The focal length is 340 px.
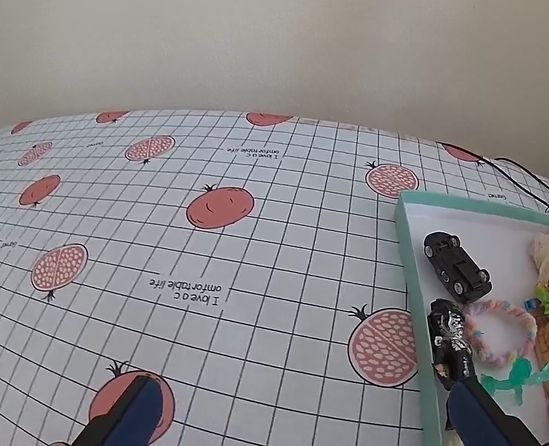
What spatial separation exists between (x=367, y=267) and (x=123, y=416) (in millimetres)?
249

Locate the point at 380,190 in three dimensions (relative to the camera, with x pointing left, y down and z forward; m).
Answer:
(-0.118, -0.038, 0.370)

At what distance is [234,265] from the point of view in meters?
0.296

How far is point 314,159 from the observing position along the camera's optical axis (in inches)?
16.35

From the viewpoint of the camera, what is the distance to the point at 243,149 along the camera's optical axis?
1.427 ft

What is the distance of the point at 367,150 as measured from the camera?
43.2cm

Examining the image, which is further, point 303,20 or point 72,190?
point 303,20

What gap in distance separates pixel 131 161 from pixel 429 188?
0.382 meters

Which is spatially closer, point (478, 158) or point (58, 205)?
point (58, 205)

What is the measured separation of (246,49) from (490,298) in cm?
49.5

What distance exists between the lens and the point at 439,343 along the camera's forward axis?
0.656ft

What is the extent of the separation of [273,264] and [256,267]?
15mm

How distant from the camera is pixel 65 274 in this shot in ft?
0.970

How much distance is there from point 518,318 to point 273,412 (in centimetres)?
21.8

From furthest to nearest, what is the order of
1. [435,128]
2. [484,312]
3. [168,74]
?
[168,74]
[435,128]
[484,312]

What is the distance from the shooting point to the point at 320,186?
14.76 inches

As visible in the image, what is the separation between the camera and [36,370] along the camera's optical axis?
0.220 metres

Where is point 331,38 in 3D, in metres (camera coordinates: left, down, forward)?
(-0.079, -0.289, 0.466)

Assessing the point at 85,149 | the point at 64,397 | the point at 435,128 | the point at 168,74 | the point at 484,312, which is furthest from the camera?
the point at 168,74

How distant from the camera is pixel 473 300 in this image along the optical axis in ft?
0.779

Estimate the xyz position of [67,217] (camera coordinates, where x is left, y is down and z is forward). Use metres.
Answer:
(0.249, -0.017, 0.358)

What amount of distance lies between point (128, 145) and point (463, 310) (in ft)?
1.545

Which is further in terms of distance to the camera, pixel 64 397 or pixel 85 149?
pixel 85 149
